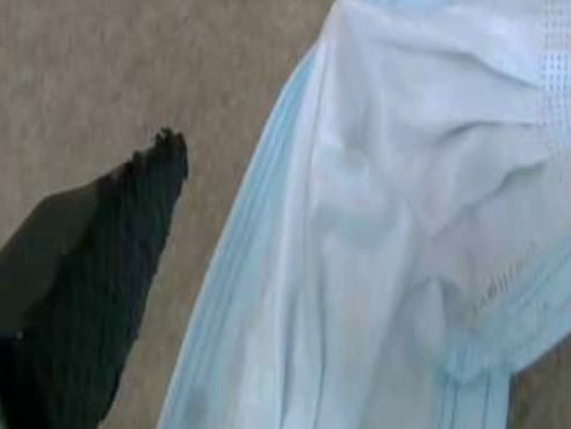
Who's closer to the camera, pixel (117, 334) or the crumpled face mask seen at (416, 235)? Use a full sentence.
Of pixel (117, 334) and the crumpled face mask seen at (416, 235), the lower depth value goes to pixel (117, 334).

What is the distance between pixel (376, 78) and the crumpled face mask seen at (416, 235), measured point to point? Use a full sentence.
The direct distance between pixel (376, 78) and the crumpled face mask seen at (416, 235) works out to 3.6 cm.

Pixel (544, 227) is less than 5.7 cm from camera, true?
no

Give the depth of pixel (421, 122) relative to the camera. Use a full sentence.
The range from the camera to pixel (421, 122) is 15.3 cm.

